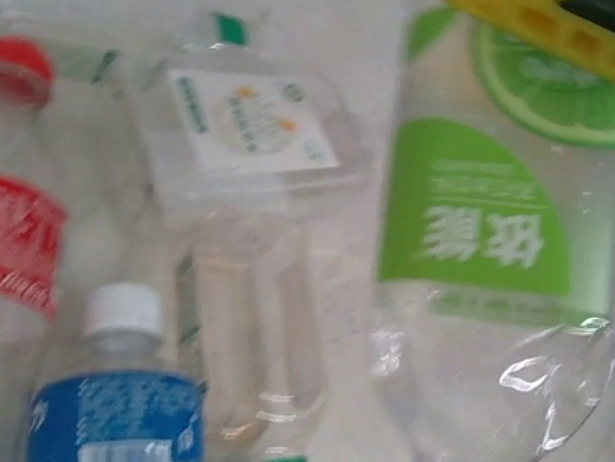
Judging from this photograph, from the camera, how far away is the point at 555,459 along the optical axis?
404mm

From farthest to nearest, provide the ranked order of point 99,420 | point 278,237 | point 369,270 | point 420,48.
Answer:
point 369,270, point 278,237, point 99,420, point 420,48

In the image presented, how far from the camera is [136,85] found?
296 millimetres

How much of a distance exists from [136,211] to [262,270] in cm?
7.6

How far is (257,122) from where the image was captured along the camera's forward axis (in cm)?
32.4

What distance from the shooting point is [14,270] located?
215 millimetres

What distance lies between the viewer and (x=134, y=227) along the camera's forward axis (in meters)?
0.314

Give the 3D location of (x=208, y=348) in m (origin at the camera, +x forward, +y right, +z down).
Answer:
(0.304, -0.050, 0.060)

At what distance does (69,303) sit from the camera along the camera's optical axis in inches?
10.99

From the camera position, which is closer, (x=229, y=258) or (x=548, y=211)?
(x=548, y=211)

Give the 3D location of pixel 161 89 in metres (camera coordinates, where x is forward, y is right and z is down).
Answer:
(0.298, -0.070, -0.068)

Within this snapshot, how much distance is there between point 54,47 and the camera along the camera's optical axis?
296 millimetres

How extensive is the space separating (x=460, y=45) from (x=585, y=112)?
34 mm

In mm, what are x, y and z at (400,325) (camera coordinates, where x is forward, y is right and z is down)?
(136, 22, 22)

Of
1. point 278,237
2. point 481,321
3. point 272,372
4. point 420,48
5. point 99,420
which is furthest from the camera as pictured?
point 278,237

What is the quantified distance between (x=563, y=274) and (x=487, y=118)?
0.041m

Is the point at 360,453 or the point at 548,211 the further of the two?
the point at 360,453

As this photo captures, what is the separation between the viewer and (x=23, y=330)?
0.218m

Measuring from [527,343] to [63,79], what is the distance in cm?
28.7

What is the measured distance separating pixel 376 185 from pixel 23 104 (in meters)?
0.234

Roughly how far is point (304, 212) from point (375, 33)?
0.716 ft

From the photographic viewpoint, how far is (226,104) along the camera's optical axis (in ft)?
1.038

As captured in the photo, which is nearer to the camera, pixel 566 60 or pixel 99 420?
pixel 566 60
